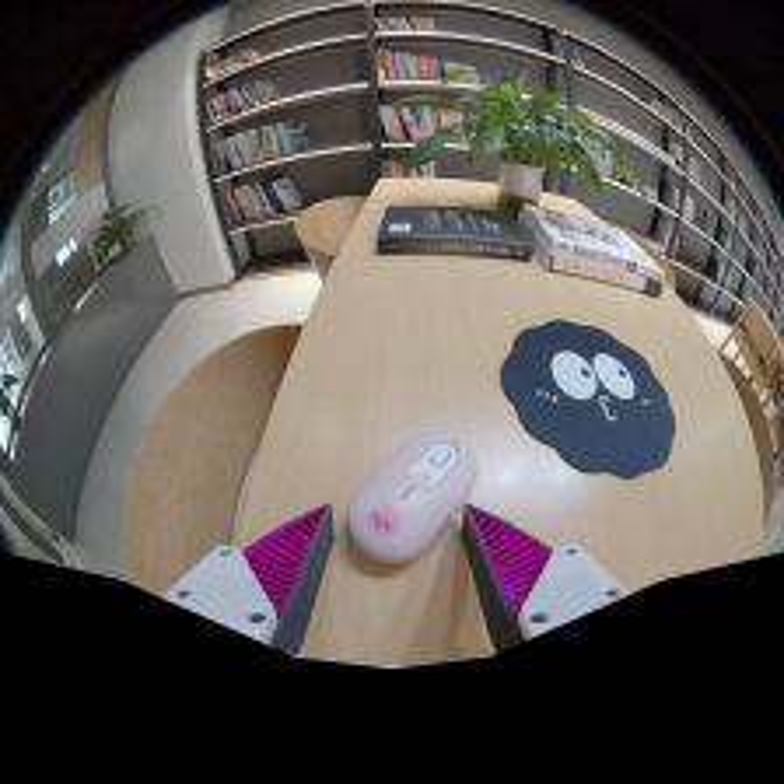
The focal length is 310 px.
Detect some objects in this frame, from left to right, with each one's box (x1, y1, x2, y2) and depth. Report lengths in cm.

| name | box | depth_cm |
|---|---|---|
| wooden chair | [122, 326, 301, 595] | 32.5 |
| wooden chair | [294, 196, 364, 280] | 76.5 |
| pink computer mouse | [346, 434, 476, 564] | 17.9 |
| black book | [378, 206, 532, 259] | 44.1 |
| black mouse pad | [500, 322, 676, 480] | 26.2 |
| white book | [518, 206, 662, 280] | 39.7 |
| white book | [532, 234, 665, 298] | 39.6 |

